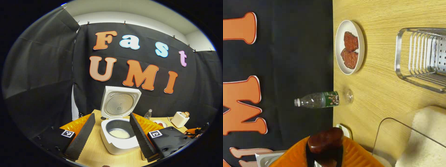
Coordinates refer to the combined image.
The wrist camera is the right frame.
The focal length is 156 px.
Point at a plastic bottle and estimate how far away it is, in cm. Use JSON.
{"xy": [318, 100], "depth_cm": 53.4}
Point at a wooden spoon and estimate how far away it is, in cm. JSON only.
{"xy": [325, 139], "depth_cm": 11.3}
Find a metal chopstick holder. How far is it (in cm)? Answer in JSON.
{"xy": [438, 59], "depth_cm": 21.8}
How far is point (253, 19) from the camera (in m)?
0.628
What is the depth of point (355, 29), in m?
0.500
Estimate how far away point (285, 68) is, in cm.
71.5
